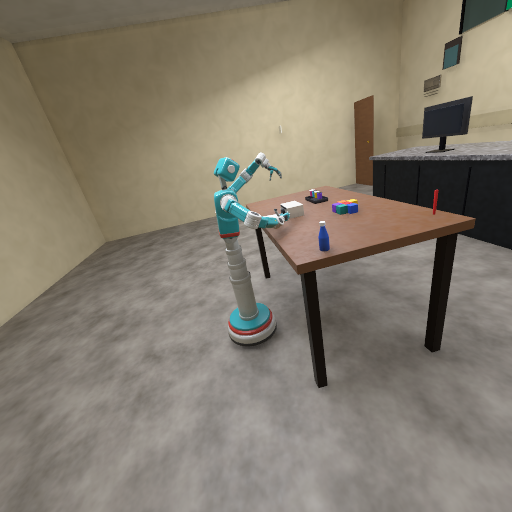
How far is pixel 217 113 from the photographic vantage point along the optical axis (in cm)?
545.7

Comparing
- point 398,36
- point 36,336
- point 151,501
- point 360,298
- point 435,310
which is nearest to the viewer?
point 151,501

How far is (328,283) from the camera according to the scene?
96.36 inches

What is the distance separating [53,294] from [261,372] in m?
3.641

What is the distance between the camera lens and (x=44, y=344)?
7.992ft

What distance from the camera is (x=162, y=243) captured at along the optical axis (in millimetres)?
4945

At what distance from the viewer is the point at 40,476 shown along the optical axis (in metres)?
1.298

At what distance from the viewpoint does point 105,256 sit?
4.886 metres

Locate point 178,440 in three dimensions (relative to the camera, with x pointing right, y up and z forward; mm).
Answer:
(-429, -1021, 1330)

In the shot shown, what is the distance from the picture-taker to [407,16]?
5.301 meters

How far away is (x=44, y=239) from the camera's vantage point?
404.0cm

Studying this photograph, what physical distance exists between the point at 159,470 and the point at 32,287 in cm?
373.5

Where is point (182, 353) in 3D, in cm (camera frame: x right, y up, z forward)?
(-59.3, -78.7, 194.0)

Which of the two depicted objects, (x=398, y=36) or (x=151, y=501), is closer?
(x=151, y=501)

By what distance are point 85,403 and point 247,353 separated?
3.843 feet

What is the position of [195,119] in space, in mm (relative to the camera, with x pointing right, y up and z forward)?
(-1365, 3079, 5422)

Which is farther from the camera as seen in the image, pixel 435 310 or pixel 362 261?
pixel 362 261

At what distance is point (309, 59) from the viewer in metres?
5.397

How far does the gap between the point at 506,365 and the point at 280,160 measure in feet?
18.599

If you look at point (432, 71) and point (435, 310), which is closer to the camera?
point (435, 310)

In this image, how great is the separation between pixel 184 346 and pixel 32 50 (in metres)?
6.405

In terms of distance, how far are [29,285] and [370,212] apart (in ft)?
15.010

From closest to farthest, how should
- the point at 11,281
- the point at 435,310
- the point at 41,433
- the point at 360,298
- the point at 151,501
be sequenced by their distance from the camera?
the point at 151,501
the point at 435,310
the point at 41,433
the point at 360,298
the point at 11,281
